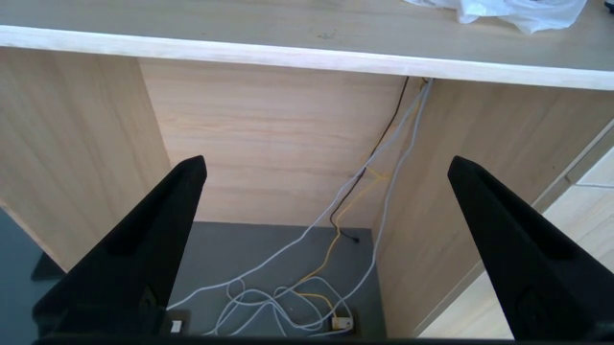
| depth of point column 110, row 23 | 272 mm |
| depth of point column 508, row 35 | 333 mm |
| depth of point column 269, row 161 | 1049 mm |
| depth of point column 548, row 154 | 449 mm |
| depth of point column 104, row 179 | 693 mm |
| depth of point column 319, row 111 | 910 mm |
